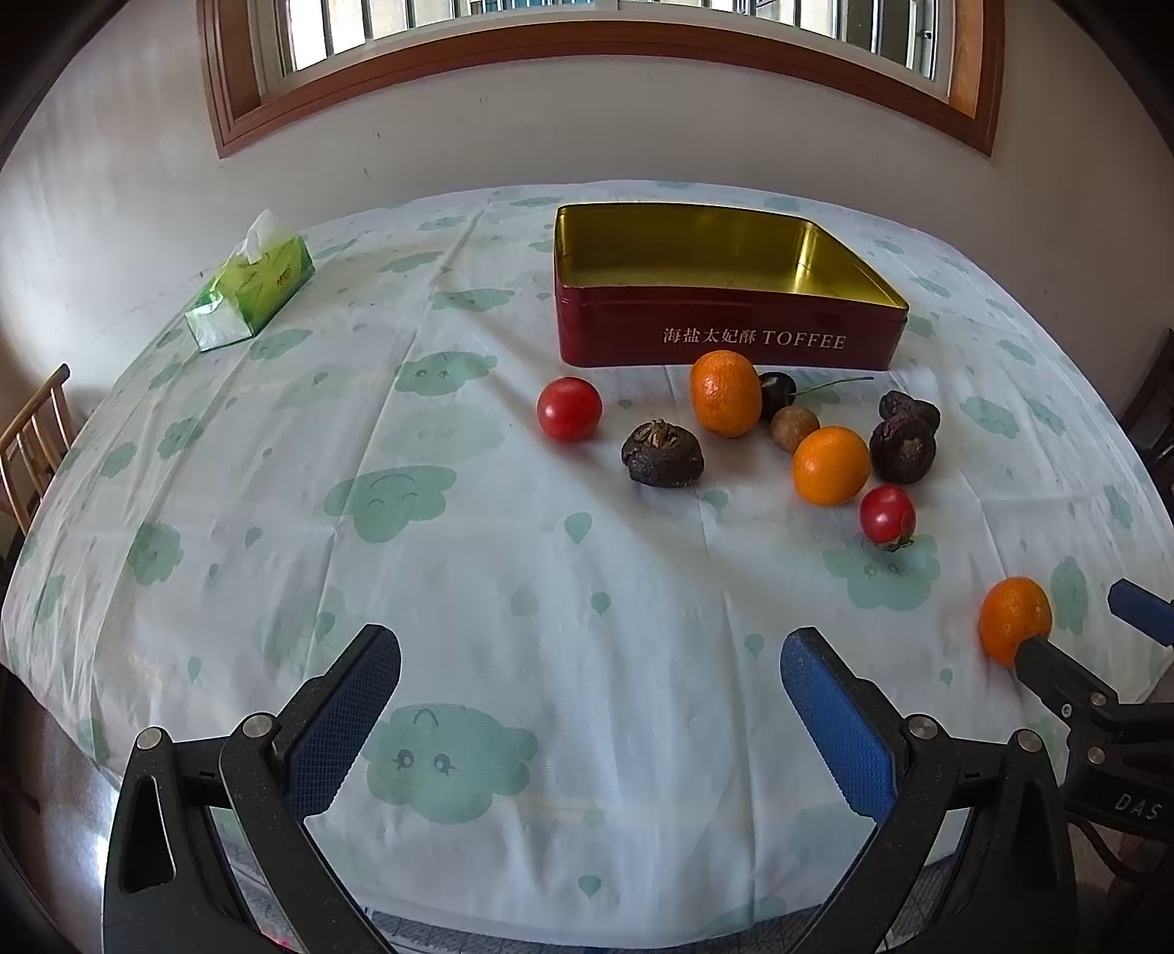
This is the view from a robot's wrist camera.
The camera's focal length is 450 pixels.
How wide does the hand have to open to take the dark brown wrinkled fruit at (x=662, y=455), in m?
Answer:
0.035 metres
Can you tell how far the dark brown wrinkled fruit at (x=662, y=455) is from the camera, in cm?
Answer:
19.0 centimetres
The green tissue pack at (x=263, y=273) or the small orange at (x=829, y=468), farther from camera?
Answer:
The green tissue pack
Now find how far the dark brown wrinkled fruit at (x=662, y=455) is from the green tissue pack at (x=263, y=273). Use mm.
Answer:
430 millimetres
